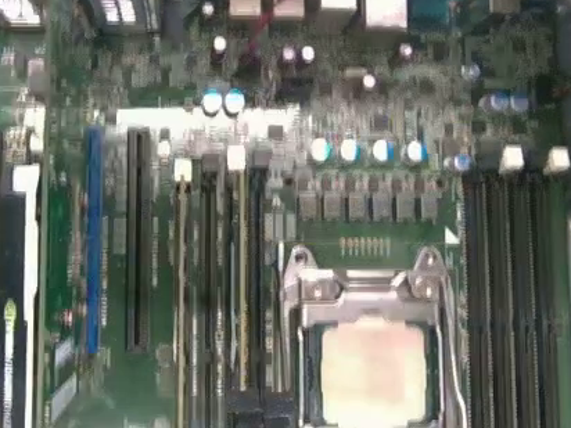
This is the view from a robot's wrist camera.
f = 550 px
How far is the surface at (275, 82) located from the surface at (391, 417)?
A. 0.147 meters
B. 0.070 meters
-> A
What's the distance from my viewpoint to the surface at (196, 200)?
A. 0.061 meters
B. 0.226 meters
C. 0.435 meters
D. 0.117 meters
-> B
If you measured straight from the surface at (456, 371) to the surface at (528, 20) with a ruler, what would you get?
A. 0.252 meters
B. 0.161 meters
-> B
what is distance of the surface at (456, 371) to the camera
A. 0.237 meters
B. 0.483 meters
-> A
